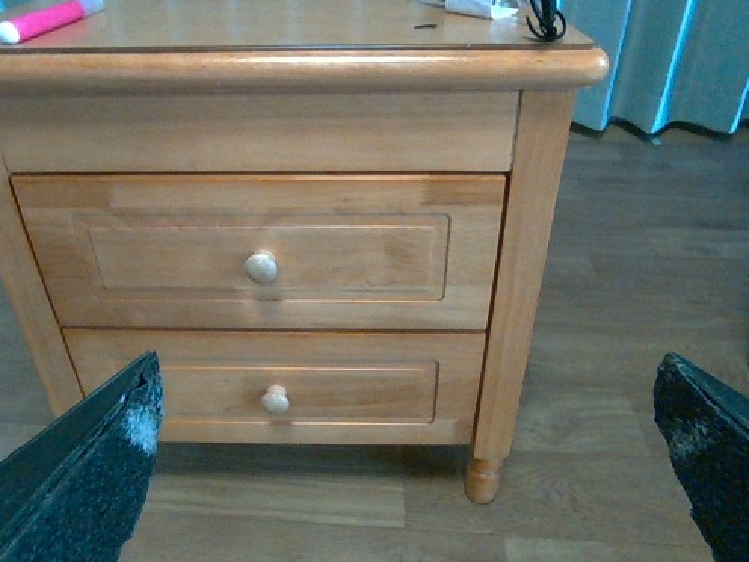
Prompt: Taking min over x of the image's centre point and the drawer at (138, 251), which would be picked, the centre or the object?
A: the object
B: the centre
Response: A: the object

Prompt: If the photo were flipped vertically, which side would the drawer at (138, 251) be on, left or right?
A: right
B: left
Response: B: left

